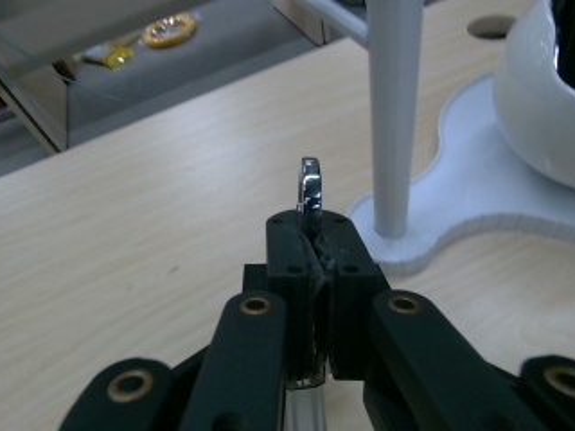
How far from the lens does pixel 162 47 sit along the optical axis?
196.5 cm

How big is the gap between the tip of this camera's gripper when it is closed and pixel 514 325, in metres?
0.156

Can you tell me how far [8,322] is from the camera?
265mm

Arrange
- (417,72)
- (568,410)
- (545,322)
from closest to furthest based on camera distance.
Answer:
(568,410) < (417,72) < (545,322)

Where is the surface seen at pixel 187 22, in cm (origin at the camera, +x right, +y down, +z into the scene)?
(-51.7, -100.2, 198.6)

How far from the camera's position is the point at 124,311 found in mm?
255

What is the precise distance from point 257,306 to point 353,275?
20 mm

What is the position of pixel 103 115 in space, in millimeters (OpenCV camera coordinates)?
(-801, -434, 1654)

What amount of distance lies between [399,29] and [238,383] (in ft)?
0.454

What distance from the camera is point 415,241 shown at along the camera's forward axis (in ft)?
0.771

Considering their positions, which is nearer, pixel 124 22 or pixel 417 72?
pixel 417 72

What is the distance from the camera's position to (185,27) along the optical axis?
1953 millimetres

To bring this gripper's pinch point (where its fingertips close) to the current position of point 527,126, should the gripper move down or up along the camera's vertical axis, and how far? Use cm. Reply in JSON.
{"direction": "up", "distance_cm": 5.3}

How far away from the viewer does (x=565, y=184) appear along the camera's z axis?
222 millimetres

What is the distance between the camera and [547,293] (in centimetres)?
21.5

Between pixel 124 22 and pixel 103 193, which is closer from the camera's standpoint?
pixel 103 193

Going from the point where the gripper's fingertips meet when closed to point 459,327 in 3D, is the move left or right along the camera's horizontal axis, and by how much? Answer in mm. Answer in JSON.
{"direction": "right", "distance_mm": 85}

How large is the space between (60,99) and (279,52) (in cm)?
101.1

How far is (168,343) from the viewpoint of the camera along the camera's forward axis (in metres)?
0.235

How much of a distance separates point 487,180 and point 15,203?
0.394m

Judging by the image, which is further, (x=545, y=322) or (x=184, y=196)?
(x=184, y=196)

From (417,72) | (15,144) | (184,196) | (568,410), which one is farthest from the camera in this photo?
(15,144)

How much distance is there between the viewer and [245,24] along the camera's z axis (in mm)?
1973

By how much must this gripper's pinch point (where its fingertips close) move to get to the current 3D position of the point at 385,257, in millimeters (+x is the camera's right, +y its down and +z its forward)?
(51, 18, 119)

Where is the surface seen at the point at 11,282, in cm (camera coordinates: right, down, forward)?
(-21.1, 5.2, 28.8)

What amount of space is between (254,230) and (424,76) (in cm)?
21.9

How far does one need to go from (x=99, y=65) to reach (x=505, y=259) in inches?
86.88
